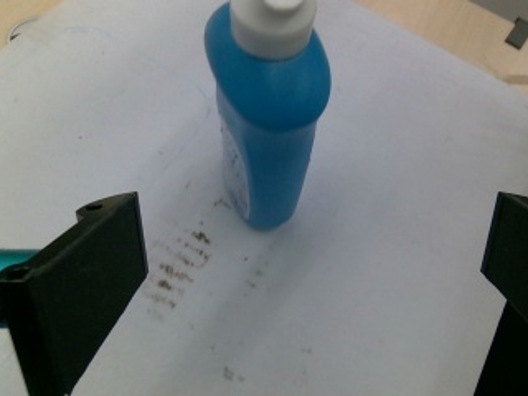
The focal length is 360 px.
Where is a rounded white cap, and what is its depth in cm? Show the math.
Pixel: (271, 22)
Edge pixels: (233, 29), (311, 29)
Apparent size = 311 - 233 = 78 px
Actual size ≈ 2.9 cm
Depth = focal length · actual size / apparent size = 360 · 2.9 / 78 = 13.4 cm
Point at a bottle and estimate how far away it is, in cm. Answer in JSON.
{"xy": [266, 55], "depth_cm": 13.8}
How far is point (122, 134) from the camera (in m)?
0.32
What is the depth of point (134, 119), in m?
0.32
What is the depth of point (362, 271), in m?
0.29
